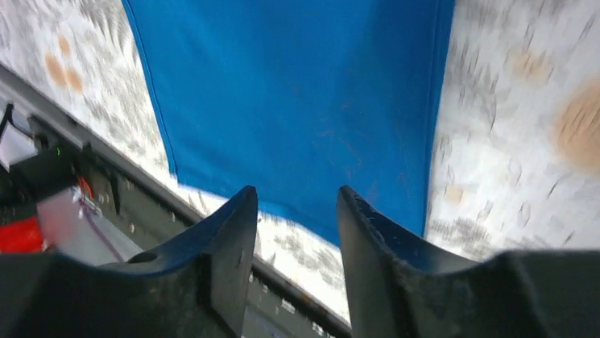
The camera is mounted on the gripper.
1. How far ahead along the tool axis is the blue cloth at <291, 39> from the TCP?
Still 9.7 centimetres.
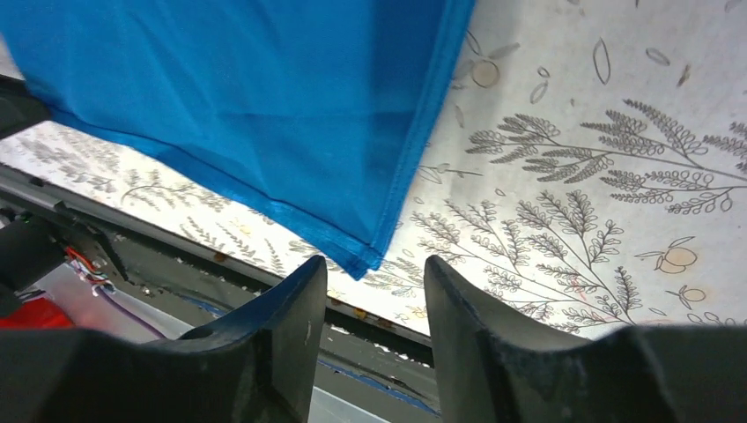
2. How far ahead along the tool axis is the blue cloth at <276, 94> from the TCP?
Still 7.0 centimetres.
